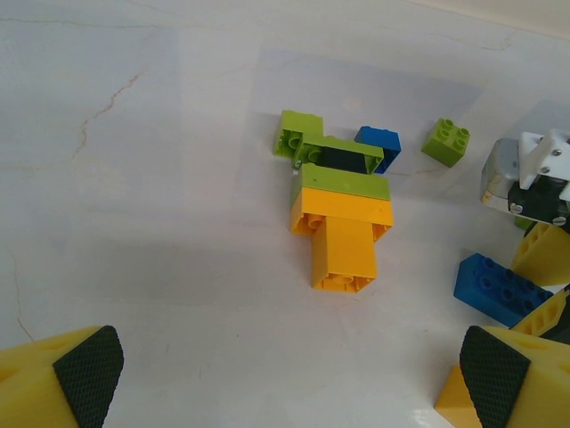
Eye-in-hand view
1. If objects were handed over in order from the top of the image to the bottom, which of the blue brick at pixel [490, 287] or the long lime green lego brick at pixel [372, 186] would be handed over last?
the blue brick
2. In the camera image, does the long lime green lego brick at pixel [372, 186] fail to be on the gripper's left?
yes
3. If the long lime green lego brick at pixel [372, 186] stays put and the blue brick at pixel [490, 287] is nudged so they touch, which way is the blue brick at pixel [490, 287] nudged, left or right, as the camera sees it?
left
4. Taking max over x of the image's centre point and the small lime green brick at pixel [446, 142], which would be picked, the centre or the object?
the object
